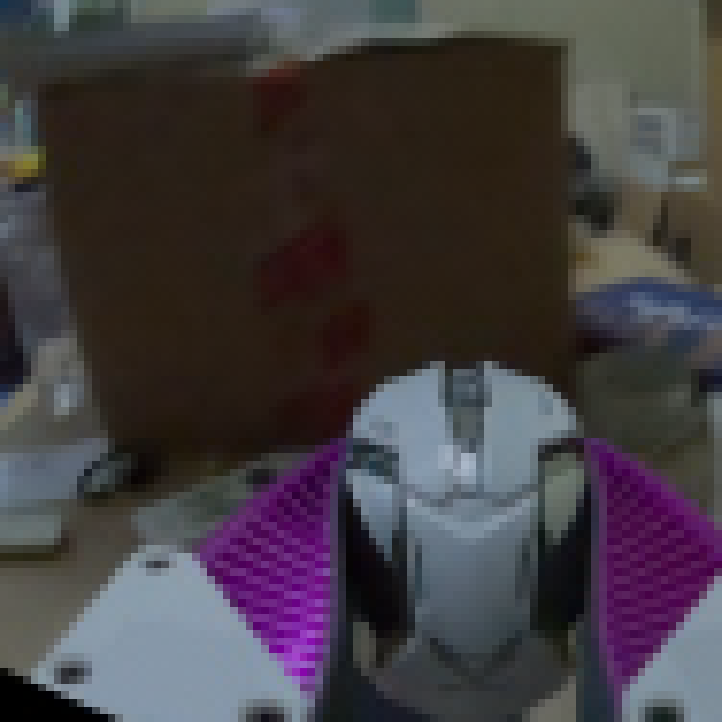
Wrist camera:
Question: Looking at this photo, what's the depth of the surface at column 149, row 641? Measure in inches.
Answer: 3.7 inches

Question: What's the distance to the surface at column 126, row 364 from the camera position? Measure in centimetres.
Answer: 53.6 centimetres

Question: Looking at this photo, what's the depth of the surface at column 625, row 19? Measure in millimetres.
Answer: 3099 millimetres

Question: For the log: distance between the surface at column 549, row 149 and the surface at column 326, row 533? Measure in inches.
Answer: 16.5 inches

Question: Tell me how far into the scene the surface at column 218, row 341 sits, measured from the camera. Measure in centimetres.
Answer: 52.7 centimetres

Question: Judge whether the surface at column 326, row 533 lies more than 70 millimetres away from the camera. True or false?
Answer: true

